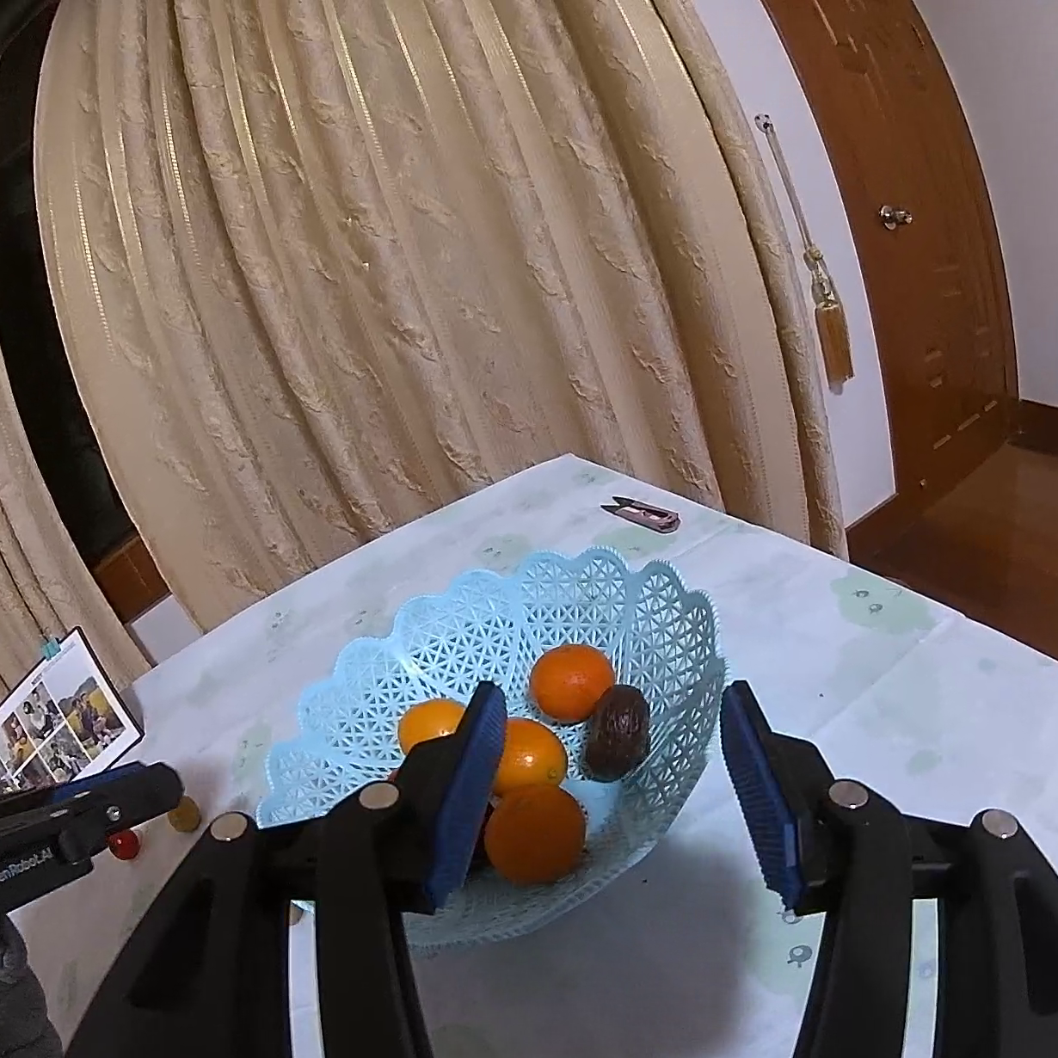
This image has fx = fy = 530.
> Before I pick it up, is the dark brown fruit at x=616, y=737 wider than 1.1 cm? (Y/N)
Y
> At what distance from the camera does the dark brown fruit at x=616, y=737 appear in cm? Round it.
It's roughly 20 cm from the lens.
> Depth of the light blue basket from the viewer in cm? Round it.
About 30 cm from the camera.
